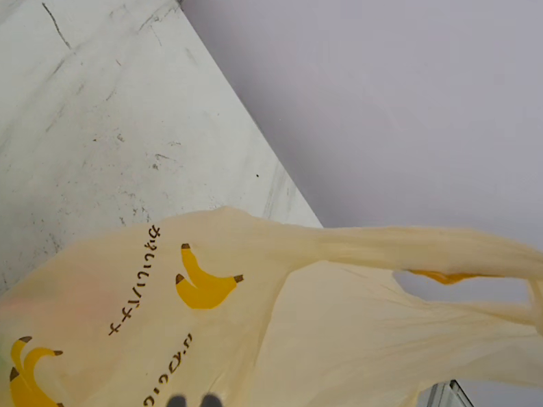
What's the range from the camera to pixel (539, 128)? About 67.2 cm.
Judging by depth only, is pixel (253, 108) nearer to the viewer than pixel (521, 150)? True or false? False
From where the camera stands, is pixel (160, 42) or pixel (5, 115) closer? Pixel (5, 115) is closest.
